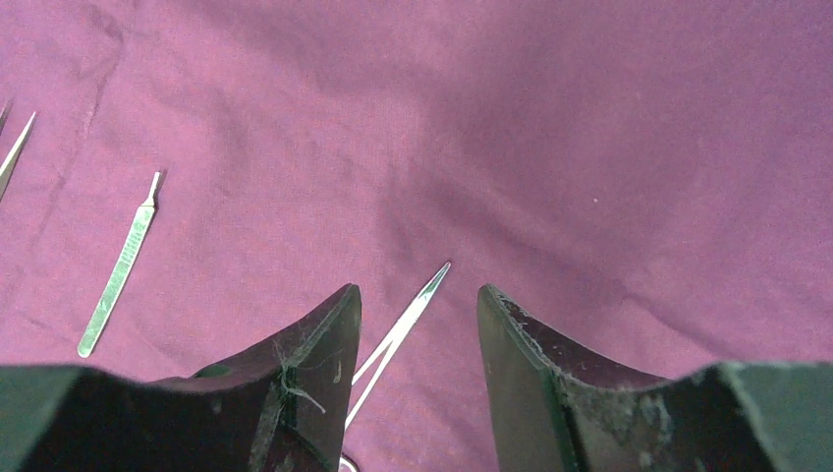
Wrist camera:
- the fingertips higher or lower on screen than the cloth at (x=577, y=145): lower
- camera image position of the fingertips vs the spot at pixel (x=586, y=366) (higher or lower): higher
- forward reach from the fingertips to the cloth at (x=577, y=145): 0.100 metres
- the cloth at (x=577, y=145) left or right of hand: right
